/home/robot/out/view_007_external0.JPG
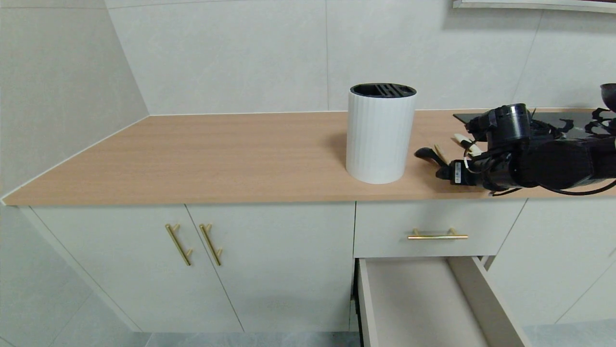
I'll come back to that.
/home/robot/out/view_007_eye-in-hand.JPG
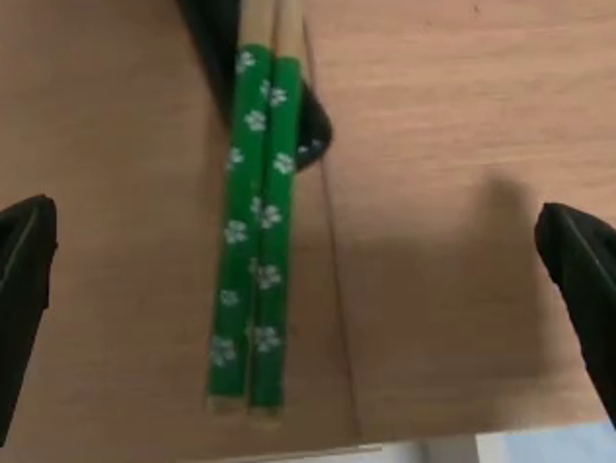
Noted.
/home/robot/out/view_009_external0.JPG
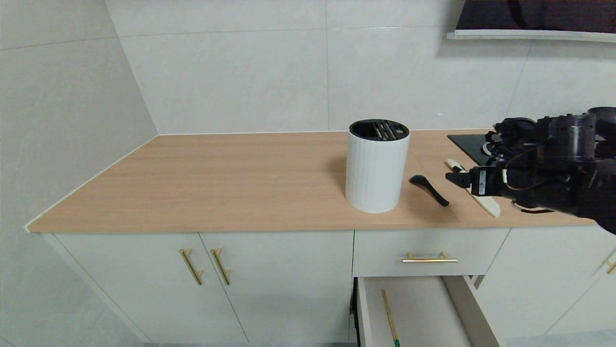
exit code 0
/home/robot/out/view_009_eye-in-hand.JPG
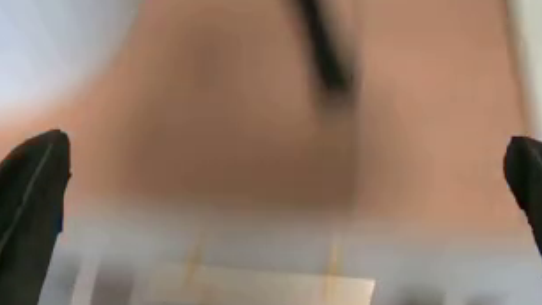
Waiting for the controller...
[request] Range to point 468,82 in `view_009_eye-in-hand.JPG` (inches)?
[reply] About 11.6 in
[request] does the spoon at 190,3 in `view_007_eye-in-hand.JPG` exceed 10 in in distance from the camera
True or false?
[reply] False
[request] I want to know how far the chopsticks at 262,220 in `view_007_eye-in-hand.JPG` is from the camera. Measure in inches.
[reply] About 5.5 in
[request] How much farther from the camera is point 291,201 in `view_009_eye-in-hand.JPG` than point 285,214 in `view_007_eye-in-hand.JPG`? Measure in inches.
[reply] 5.0 in
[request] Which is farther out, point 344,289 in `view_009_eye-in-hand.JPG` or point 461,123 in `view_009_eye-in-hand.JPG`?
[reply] Point 344,289 in `view_009_eye-in-hand.JPG`
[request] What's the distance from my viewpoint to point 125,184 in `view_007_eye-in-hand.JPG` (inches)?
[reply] About 5.8 in
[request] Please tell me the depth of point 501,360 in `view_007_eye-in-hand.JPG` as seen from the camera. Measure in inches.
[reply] About 5.7 in
